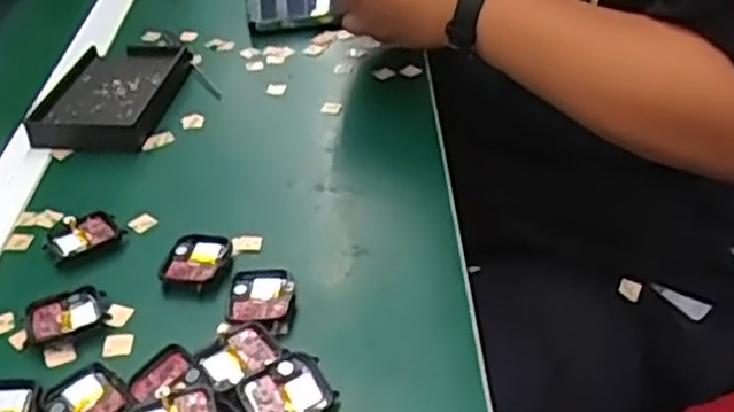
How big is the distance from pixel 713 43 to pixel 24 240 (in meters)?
0.459

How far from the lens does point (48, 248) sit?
524 mm

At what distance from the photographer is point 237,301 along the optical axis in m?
0.475

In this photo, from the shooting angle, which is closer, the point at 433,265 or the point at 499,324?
the point at 433,265

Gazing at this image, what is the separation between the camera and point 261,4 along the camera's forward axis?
2.776 feet

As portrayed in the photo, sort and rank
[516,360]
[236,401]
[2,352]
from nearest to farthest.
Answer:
[236,401] < [2,352] < [516,360]

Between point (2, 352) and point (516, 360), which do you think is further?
point (516, 360)

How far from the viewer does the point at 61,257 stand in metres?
0.517

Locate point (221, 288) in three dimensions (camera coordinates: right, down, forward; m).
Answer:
(-0.087, 0.049, 0.485)

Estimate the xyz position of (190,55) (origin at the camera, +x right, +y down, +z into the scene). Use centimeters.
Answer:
(-15.9, -13.5, 72.6)

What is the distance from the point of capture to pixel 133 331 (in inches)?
18.53

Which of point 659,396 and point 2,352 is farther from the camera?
point 659,396

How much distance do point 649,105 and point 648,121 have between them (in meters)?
0.013

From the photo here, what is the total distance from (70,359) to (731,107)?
16.49 inches

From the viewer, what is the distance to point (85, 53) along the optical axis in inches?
28.25

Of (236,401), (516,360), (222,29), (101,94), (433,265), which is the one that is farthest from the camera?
(222,29)

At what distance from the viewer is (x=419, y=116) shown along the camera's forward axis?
66.5 centimetres

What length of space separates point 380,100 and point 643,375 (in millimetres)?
305

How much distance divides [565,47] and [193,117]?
0.294m

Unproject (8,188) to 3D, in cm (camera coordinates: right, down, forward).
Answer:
(-26.3, -1.3, 59.5)

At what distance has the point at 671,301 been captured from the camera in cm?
67.4

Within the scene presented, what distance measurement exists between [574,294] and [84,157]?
1.348ft

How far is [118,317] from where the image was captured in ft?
1.561
